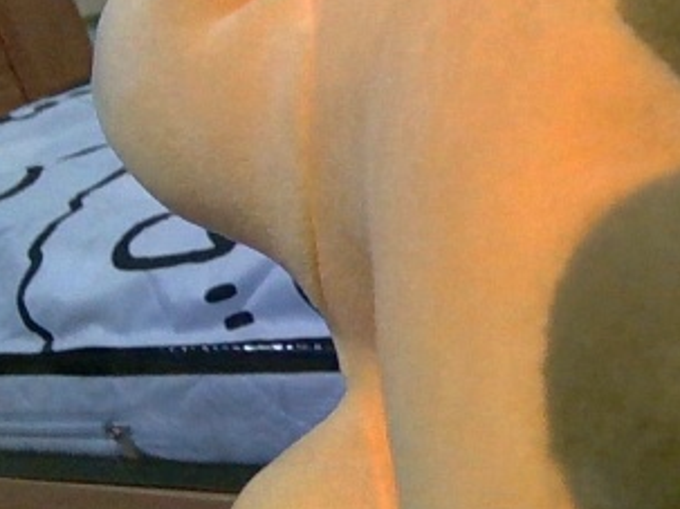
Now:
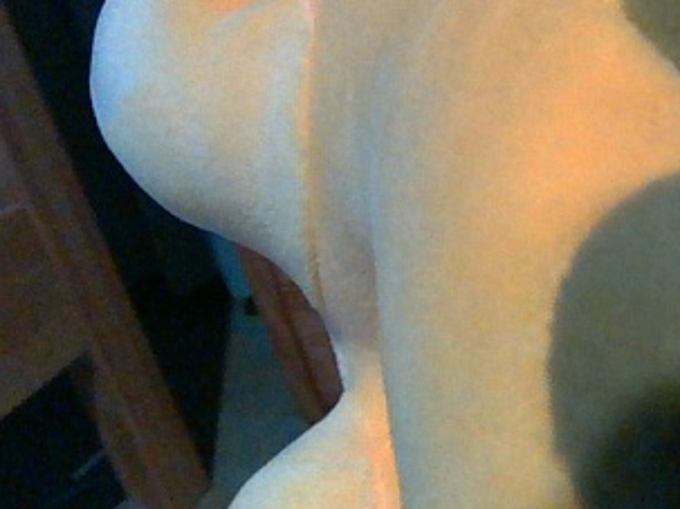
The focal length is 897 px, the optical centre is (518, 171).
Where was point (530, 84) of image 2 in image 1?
moved
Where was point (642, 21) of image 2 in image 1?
moved
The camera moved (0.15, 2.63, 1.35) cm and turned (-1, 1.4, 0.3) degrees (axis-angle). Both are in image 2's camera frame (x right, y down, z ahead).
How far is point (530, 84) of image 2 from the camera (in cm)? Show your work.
Same point in image 1: it moved, so can't triangulate
Depth ≈ 6.8 cm
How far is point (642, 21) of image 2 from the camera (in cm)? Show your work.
Same point in image 1: it moved, so can't triangulate
Depth ≈ 6.6 cm
